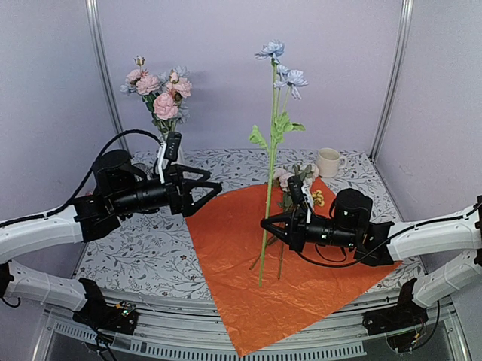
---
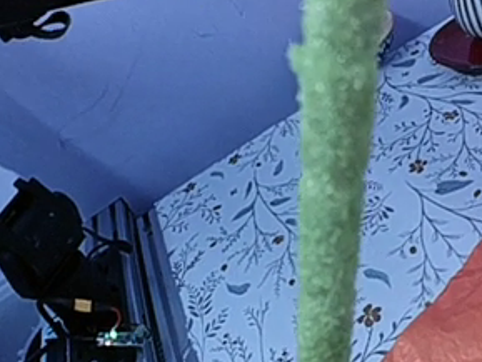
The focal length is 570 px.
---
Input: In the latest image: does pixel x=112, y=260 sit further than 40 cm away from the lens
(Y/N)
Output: Y.
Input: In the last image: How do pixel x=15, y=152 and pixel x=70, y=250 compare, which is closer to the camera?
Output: Pixel x=70, y=250 sits closer.
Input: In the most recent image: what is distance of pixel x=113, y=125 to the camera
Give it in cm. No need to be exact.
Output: Its depth is about 71 cm.
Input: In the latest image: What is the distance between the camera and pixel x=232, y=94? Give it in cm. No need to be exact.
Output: That's 73 cm.
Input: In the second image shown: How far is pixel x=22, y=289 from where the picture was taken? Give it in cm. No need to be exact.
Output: I'd say 49 cm.
